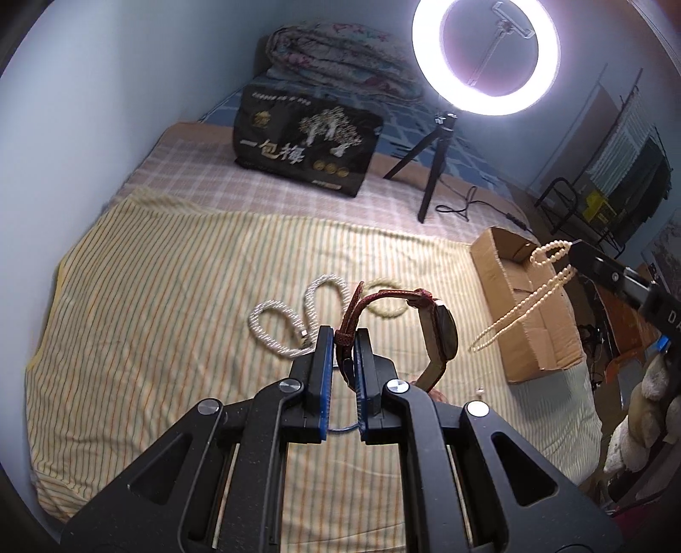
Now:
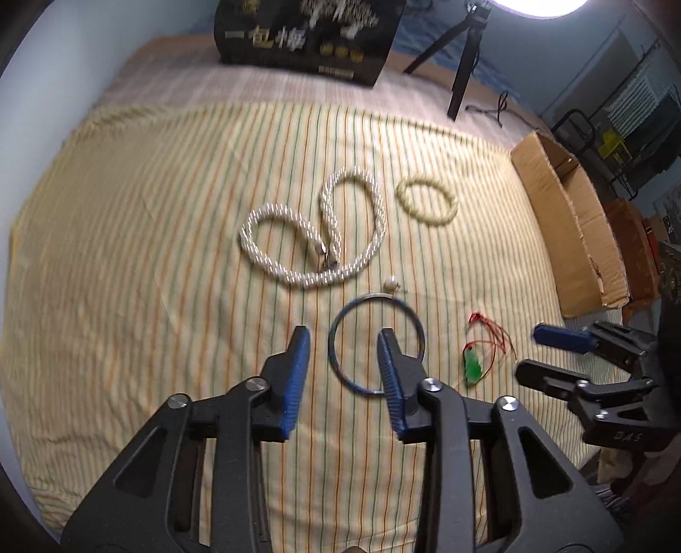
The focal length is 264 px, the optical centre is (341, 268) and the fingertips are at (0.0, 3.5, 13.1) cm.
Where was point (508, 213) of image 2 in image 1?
[458, 302]
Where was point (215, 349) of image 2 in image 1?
[228, 391]
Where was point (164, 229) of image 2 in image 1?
[195, 308]
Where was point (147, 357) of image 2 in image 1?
[179, 391]
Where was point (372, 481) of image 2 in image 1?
[330, 494]
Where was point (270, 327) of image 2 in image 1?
[266, 381]
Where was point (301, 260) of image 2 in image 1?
[289, 340]
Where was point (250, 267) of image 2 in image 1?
[255, 341]
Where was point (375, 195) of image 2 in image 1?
[344, 296]
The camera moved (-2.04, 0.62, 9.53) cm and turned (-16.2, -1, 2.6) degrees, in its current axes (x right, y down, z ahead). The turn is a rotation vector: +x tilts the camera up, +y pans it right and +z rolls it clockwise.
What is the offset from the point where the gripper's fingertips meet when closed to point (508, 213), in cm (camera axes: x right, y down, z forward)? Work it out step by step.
In image 1: (458, 302)
Lens distortion: too large to triangulate
Estimated depth ≈ 26.4 cm
Right of the camera ≈ 20.1 cm
Down from the camera ≈ -6.7 cm
Offset = (right, down, depth) - fingertips = (20.1, -6.7, 26.4) - (0.0, 3.5, 13.1) = (20.1, -10.2, 13.3) cm
Between the fingers? no
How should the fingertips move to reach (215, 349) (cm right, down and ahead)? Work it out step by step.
In image 1: (228, 391)
Lens distortion: too large to triangulate
Estimated depth ≈ 14.9 cm
Right of the camera ≈ -8.0 cm
Down from the camera ≈ 5.1 cm
Offset = (right, down, depth) - fingertips = (-8.0, 5.1, 14.9) - (0.0, 3.5, 13.1) = (-8.0, 1.6, 1.8) cm
Between the fingers? no
